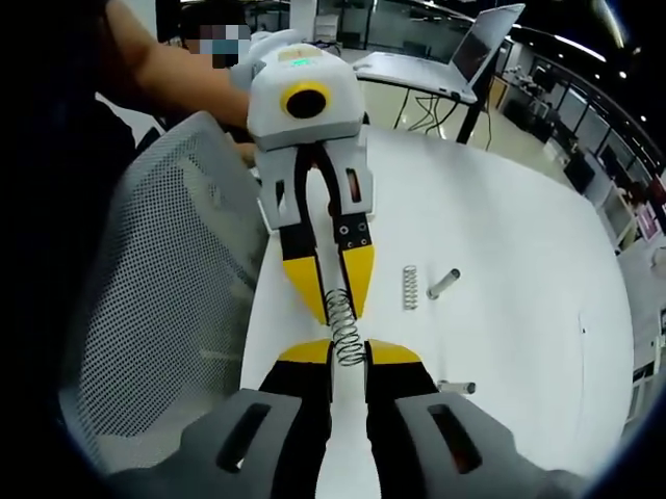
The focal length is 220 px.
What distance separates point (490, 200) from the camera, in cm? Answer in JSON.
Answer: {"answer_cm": 35.6}
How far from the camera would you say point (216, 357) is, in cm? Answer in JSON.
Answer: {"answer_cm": 20.2}
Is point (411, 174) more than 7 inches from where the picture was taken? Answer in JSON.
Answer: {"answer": true}
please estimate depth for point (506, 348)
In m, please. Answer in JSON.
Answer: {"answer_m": 0.206}
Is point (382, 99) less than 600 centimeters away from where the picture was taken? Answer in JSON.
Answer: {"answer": true}
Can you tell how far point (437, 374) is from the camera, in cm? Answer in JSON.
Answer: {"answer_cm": 19.5}
